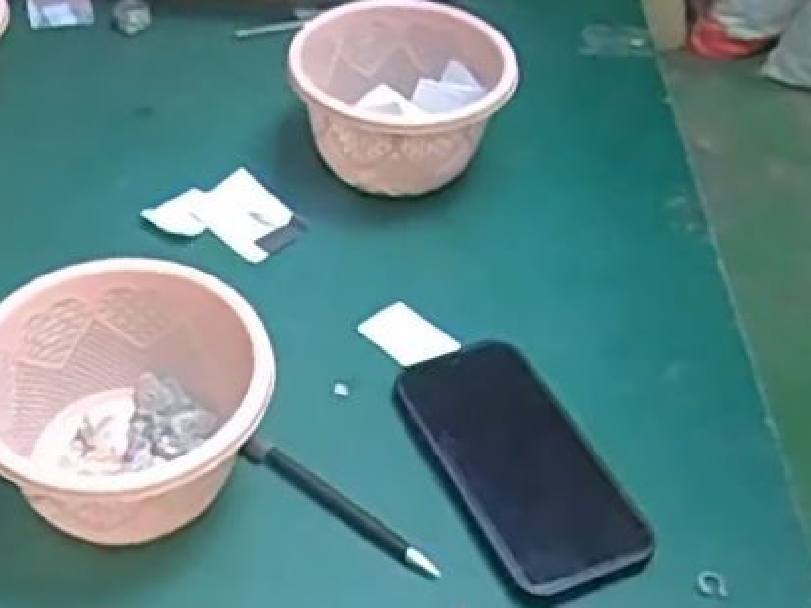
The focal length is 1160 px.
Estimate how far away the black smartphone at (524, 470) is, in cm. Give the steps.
Edges: (448, 353), (598, 581)
True size across the line of sight ~ 14.9 cm
Size in pixels = sqrt((598 - 448)**2 + (581 - 353)**2) = 273 px
Distance = focal length * true size / size in pixels = 1160 * 14.9 / 273 = 63.3 cm
